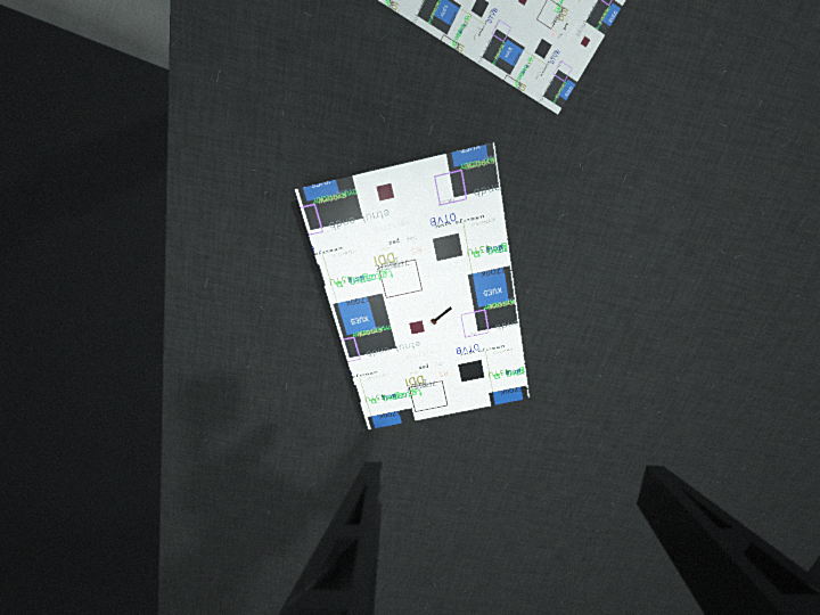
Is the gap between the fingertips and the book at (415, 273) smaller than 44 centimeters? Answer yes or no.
Yes
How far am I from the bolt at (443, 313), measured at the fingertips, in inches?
Roughly 9.1 inches
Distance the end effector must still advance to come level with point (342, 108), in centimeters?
Roughly 25.4 centimeters
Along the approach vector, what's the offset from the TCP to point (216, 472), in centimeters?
Roughly 25.9 centimeters
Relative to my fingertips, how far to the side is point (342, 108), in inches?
Left: 3.1 inches
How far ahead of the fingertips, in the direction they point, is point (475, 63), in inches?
Roughly 10.0 inches
